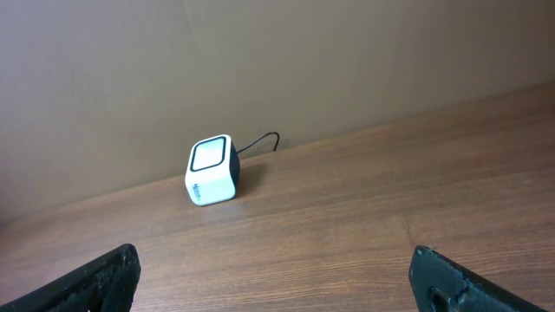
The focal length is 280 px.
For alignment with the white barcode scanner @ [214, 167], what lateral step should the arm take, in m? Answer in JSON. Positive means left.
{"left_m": 0.111}

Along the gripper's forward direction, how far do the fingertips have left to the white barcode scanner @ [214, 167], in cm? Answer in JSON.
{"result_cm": 38.0}

